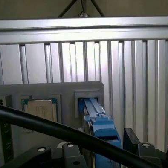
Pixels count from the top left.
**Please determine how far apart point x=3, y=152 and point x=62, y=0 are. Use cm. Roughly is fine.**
106cm

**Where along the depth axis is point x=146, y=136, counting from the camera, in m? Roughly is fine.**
0.29m

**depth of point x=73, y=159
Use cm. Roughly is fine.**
9cm

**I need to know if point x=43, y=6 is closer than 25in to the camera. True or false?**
False

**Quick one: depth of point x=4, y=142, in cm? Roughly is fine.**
26cm

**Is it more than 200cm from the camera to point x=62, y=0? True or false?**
False

